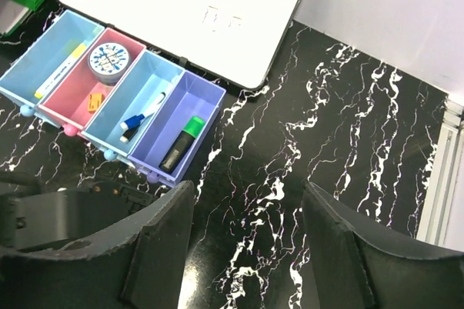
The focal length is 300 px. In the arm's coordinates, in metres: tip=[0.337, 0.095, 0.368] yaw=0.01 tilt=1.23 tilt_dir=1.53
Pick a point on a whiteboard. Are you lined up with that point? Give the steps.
Whiteboard: pixel (218, 14)
Spot straight below the gripper: (217, 239)
Offset right in the image ≈ -0.013 m
Offset up in the image ≈ 0.358 m
Image right, in the arm's axes = (cos(yaw), sin(yaw)) = (cos(0.01), sin(0.01)) = (1.000, 0.010)
Image up, in the arm's axes = (-sin(yaw), cos(yaw)) = (-0.010, 1.000)
Move = offset right * image right + offset up * image up = -0.013 * (1.000, 0.010) + 0.358 * (-0.010, 1.000) = (-0.017, 0.358) m
Target = tip + move = (0.337, 0.095) + (-0.017, 0.358) = (0.320, 0.453) m
Length of the move = sqrt((-0.017)^2 + 0.358^2) = 0.358 m
Lined up (within 0.02 m)? 0.358 >= 0.02, so no
